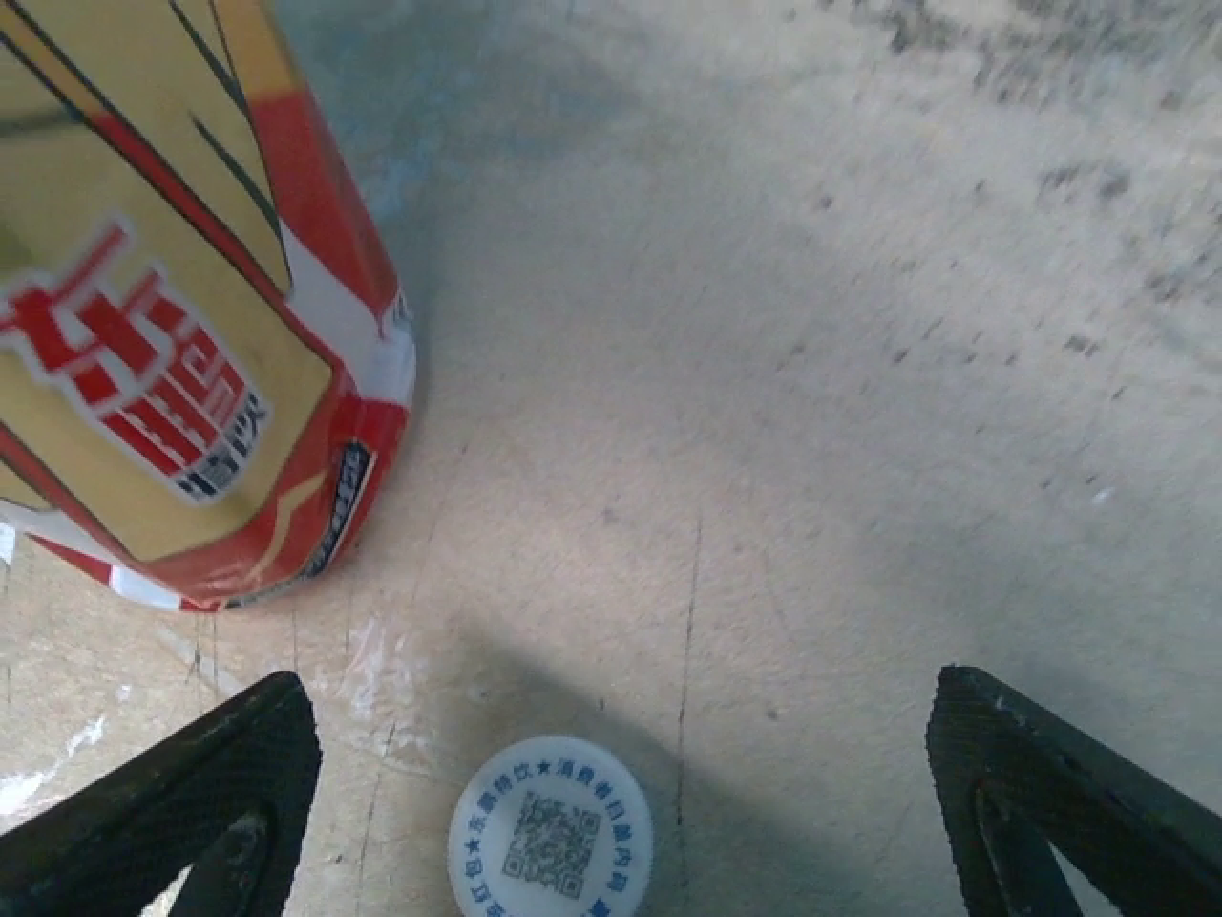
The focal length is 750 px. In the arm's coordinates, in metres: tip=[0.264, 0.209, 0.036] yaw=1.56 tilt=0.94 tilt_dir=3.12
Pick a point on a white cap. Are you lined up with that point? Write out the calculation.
White cap: at (554, 826)
Spot straight below the gripper: (621, 733)
Offset right in the image: about -0.010 m
Offset up in the image: about -0.014 m
Image right, in the arm's axes = (cos(yaw), sin(yaw)) = (cos(1.56), sin(1.56)) = (0.011, 1.000)
Image up, in the arm's axes = (-sin(yaw), cos(yaw)) = (-1.000, 0.011)
Move = offset right * image right + offset up * image up = -0.010 * (0.011, 1.000) + (-0.014) * (-1.000, 0.011) = (0.014, -0.010) m
Target = tip + move = (0.264, 0.209) + (0.014, -0.010) = (0.278, 0.199) m
Distance to move = sqrt(0.014^2 + (-0.010)^2) = 0.017 m
Lined up (within 0.02 m)? 0.017 < 0.02, so yes
